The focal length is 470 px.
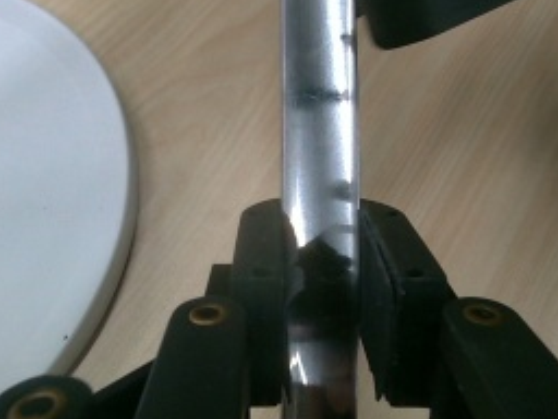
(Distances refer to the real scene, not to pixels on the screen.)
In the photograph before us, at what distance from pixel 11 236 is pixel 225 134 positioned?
8.8 centimetres

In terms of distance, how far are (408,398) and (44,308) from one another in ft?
0.413

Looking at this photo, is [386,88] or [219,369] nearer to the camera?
[219,369]

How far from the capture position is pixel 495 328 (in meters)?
0.067

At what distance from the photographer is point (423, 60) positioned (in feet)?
0.701

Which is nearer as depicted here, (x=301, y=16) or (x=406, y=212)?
(x=301, y=16)

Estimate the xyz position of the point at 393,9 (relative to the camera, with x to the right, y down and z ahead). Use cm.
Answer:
(2.4, -4.2, 9.9)

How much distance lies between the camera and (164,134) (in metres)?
0.194

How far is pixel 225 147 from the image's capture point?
0.193 meters

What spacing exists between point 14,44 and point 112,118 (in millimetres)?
58

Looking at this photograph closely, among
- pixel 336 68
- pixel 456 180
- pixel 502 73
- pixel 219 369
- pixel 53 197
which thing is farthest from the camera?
pixel 502 73

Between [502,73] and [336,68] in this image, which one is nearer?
[336,68]

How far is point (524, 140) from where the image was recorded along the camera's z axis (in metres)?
0.200

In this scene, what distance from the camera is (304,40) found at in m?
0.088

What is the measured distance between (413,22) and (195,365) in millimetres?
80

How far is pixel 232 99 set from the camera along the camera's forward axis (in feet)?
0.661

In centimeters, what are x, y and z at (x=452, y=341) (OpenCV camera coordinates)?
(2.5, 1.9, 6.7)

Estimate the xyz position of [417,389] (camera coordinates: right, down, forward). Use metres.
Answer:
(0.023, 0.030, 0.078)

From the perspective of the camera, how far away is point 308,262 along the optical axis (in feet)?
0.289

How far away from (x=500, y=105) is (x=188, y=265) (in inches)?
5.85

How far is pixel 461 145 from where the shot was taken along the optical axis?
198mm

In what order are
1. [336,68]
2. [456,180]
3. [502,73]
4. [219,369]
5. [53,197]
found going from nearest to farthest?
[219,369], [336,68], [53,197], [456,180], [502,73]

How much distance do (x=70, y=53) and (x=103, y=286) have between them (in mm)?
99
